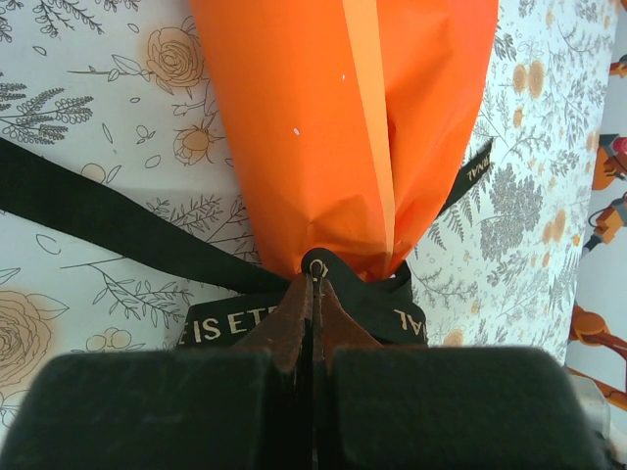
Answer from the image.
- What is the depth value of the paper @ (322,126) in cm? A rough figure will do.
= 15
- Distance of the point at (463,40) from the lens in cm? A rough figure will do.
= 20
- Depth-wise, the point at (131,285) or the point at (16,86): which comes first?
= point at (16,86)
